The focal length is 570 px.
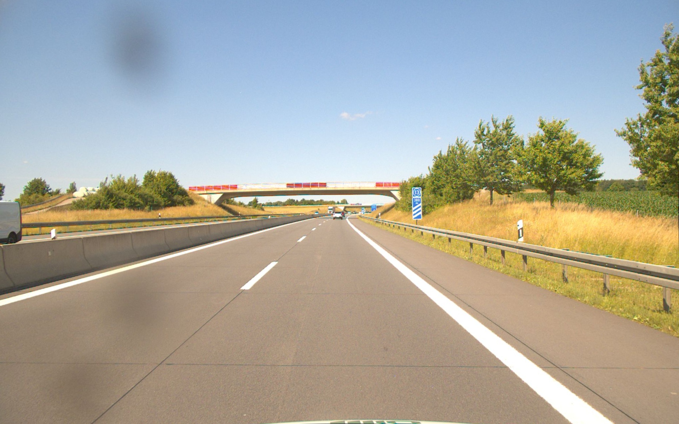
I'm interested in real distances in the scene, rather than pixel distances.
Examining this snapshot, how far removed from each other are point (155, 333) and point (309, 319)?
2083mm

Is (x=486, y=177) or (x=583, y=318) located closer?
(x=583, y=318)

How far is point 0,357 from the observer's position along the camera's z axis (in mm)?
5872

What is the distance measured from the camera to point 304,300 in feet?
32.0

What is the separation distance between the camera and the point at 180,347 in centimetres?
640

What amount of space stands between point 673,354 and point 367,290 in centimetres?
574

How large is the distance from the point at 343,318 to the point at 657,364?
393 centimetres

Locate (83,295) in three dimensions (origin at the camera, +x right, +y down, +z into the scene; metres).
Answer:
(-4.64, 1.47, 10.15)

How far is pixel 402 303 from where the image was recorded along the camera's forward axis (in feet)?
31.0

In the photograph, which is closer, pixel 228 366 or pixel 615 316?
pixel 228 366

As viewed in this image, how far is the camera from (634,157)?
2182cm

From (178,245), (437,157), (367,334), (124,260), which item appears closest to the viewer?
(367,334)

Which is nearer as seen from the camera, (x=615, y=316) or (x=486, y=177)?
(x=615, y=316)

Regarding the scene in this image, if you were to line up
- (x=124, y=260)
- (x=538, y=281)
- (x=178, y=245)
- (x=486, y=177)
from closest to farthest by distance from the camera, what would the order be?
(x=538, y=281) → (x=124, y=260) → (x=178, y=245) → (x=486, y=177)

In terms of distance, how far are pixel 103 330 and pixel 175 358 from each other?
1.85 m

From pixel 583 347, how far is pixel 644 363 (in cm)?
76

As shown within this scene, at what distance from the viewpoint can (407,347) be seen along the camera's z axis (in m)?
6.41

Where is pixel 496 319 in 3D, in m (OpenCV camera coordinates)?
(2.11, 1.48, 7.96)

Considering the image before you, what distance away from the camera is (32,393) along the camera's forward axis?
482 cm

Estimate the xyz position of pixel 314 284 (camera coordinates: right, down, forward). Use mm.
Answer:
(-645, 1516, 12002)

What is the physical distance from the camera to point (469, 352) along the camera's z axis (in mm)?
6294

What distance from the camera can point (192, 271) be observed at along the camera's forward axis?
14309 millimetres

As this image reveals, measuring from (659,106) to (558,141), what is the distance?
1269cm
